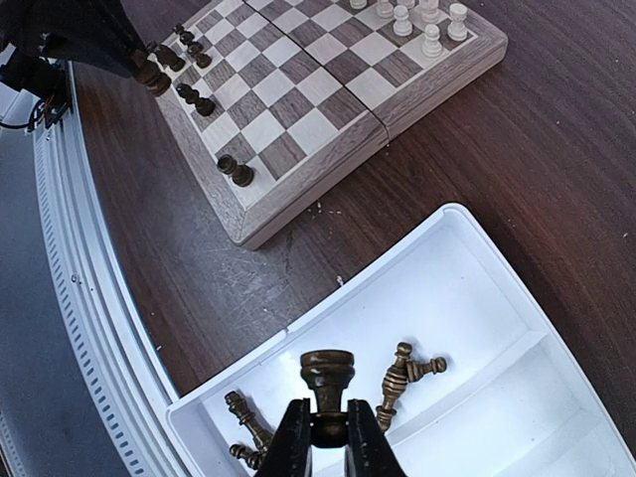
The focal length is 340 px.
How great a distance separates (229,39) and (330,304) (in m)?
0.282

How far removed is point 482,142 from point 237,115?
20.4 centimetres

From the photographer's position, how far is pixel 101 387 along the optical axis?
0.288 m

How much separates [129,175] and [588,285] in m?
0.449

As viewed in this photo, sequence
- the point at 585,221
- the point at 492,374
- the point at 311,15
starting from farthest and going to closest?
the point at 311,15 > the point at 585,221 > the point at 492,374

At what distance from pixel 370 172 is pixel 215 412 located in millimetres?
236

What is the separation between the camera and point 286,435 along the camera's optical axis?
0.237 feet

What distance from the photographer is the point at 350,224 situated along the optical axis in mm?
254

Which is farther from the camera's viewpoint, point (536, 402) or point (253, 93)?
point (253, 93)

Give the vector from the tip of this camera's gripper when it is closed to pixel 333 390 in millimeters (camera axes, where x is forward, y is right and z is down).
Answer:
(-6, 1, -13)

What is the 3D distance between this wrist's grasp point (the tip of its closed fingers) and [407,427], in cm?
14.1

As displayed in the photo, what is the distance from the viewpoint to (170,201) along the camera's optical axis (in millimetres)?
306

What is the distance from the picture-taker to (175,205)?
0.994ft

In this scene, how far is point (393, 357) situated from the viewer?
22.2cm

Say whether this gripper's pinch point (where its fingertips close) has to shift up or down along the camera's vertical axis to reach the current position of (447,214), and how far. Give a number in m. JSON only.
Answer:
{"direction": "up", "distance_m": 0.068}

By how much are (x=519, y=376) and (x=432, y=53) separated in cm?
24.9

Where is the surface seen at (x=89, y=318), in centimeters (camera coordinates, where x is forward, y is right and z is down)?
(30.8, -26.1, 9.2)

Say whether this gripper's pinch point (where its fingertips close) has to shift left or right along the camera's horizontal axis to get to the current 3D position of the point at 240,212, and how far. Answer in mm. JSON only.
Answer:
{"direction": "left", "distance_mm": 64}

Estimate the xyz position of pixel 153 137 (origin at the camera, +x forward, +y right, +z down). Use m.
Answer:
(0.333, -0.189, -0.109)

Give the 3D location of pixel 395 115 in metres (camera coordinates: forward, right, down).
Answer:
(0.233, 0.053, -0.088)

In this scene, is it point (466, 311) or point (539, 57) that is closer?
point (466, 311)

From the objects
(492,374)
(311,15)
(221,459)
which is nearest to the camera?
(492,374)

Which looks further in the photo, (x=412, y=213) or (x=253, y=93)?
(x=253, y=93)

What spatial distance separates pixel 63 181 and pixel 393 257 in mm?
451

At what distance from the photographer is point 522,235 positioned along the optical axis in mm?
217

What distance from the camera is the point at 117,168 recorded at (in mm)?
341

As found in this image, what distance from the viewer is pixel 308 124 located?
9.89 inches
